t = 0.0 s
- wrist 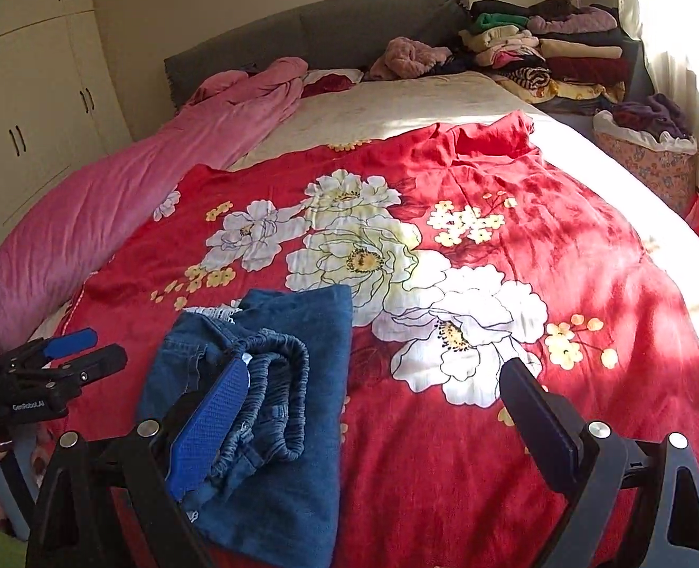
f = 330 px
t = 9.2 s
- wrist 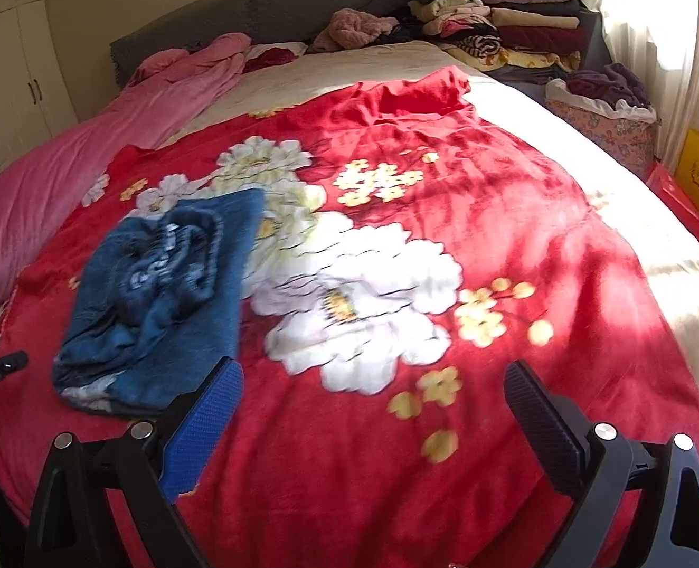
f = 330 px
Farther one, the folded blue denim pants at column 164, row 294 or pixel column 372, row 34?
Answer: Pixel column 372, row 34, by depth.
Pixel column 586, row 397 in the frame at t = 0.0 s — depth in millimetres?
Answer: Pixel column 586, row 397 in the frame at t = 0.0 s sits about 173 millimetres away.
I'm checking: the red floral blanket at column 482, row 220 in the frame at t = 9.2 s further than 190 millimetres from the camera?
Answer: yes
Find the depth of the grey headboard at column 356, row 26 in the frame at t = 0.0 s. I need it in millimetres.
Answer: Its depth is about 1523 millimetres.
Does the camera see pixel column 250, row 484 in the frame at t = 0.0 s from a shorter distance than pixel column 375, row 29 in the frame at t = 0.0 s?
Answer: yes
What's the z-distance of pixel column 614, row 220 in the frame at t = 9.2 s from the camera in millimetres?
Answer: About 235 millimetres from the camera.
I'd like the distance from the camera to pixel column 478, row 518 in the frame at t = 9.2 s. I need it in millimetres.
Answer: Depth: 114 millimetres.
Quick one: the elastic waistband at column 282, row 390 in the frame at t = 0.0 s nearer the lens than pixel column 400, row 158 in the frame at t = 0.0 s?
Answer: yes
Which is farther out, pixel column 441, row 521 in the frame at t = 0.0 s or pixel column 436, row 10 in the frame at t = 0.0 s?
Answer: pixel column 436, row 10 in the frame at t = 0.0 s
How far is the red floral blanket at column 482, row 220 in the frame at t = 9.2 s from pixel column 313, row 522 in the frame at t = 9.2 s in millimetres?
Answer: About 241 millimetres apart.
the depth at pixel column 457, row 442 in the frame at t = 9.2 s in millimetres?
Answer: The depth is 146 millimetres.
